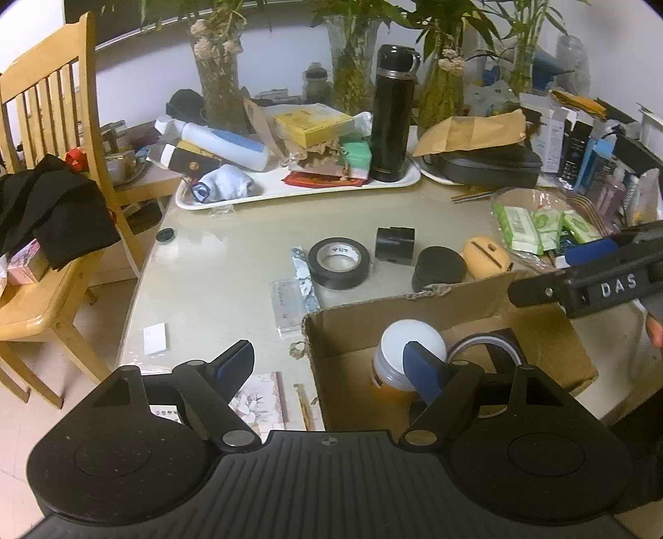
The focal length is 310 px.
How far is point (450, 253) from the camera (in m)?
0.33
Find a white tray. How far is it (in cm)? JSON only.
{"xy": [290, 189], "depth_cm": 48.9}
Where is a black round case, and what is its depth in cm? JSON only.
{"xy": [439, 268], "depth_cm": 31.3}
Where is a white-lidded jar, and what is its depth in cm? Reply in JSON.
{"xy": [405, 329], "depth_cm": 23.0}
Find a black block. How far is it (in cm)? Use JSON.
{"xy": [396, 245], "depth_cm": 35.1}
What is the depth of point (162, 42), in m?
0.71
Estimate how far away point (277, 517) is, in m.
0.04
